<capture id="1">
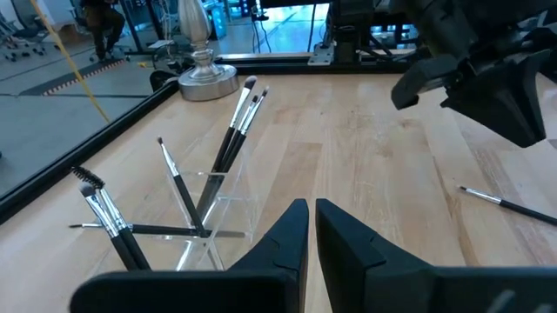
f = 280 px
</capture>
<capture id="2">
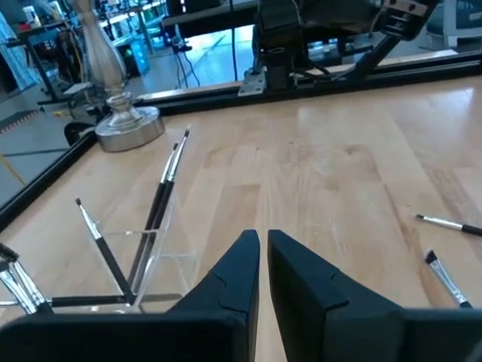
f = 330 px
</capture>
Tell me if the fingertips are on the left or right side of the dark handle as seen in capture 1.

Left.

